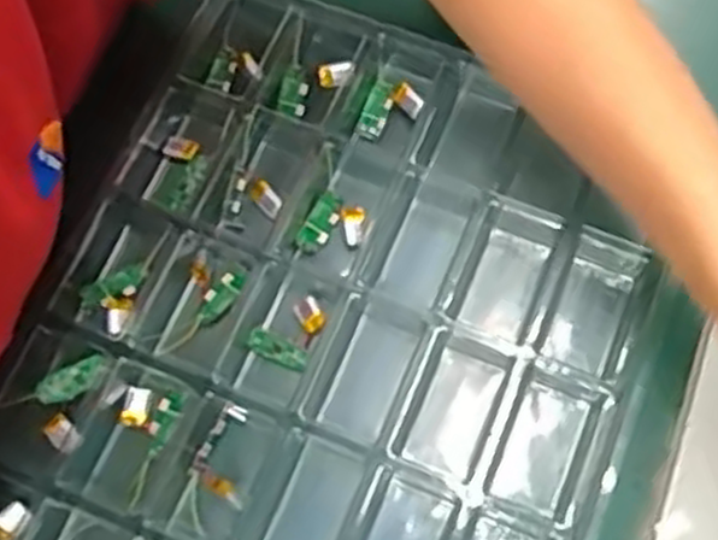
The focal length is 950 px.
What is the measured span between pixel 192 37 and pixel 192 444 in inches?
7.09

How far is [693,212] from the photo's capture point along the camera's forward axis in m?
0.30

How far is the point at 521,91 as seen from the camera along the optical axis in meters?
0.35

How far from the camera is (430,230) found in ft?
1.36

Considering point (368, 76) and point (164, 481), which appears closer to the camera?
point (164, 481)

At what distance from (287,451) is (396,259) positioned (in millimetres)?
91

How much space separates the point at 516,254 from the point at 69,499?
20.1 cm

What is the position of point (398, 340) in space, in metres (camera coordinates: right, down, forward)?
(0.017, 0.029, 0.401)

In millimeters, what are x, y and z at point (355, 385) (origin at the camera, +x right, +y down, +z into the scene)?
(-1, 47, 401)

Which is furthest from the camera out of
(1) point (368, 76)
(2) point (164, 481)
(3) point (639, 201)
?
(1) point (368, 76)

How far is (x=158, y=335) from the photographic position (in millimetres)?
403

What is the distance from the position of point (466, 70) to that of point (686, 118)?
141 millimetres

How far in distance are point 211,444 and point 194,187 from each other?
10.9cm

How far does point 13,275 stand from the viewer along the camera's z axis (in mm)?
340

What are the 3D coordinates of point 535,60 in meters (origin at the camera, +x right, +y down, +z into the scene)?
(0.064, -0.075, 0.334)

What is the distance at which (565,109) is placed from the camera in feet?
1.09

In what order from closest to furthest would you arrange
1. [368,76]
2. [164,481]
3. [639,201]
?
[639,201]
[164,481]
[368,76]

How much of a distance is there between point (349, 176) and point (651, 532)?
19.3cm

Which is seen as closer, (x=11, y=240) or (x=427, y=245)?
(x=11, y=240)

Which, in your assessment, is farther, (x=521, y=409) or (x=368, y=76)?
(x=368, y=76)

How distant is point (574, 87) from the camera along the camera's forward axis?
0.32 meters

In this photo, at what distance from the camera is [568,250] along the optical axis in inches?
15.49

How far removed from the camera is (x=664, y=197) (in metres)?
0.31
